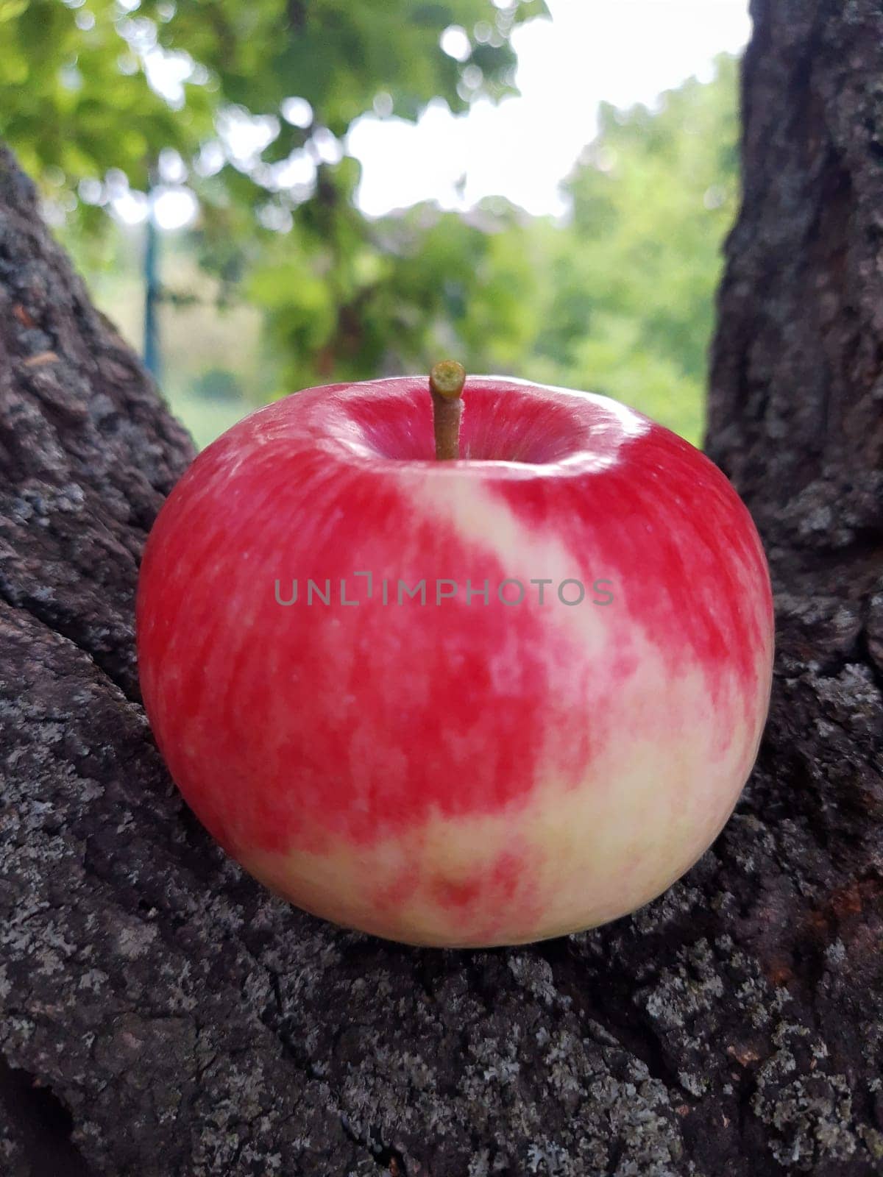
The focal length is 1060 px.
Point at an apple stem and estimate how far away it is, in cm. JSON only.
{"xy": [447, 407], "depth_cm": 13.3}
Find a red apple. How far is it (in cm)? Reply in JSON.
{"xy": [458, 680], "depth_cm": 11.9}
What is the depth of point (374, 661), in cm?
12.0
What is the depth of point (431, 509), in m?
0.122
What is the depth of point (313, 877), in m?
0.127
